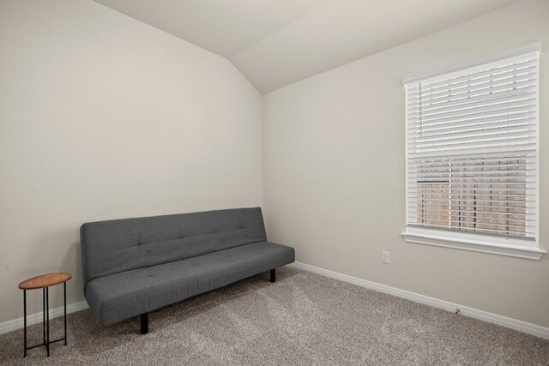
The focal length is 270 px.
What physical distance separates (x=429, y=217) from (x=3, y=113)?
11.7ft

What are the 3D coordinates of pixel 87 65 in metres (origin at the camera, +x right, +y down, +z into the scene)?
(-1.65, -1.04, 2.40)

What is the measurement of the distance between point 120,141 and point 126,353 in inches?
70.4

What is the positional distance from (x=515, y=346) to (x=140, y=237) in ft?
9.72

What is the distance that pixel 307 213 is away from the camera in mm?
3412

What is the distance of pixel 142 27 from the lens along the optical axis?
2.73 m

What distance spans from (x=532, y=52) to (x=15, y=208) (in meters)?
3.96

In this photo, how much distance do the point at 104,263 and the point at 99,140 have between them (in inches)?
43.0

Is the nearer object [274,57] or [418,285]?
[418,285]

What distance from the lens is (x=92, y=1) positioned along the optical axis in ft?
7.91

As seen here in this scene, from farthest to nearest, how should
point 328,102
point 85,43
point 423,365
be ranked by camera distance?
point 328,102 > point 85,43 > point 423,365

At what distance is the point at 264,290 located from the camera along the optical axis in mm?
2785

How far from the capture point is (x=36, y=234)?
2.16m

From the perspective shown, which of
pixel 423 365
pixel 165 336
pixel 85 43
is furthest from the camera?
pixel 85 43

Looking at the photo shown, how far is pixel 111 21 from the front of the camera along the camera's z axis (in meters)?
2.53

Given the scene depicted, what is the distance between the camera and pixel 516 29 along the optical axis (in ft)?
6.54

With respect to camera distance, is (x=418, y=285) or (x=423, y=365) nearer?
(x=423, y=365)

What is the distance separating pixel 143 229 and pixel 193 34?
2095 millimetres

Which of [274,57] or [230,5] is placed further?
[274,57]

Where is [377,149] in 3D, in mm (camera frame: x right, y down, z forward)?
(1042, -340, 2760)

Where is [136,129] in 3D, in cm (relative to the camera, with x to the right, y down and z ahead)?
(-136, -53, 269)

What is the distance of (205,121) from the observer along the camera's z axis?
3248 mm

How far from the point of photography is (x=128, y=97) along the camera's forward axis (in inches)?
104
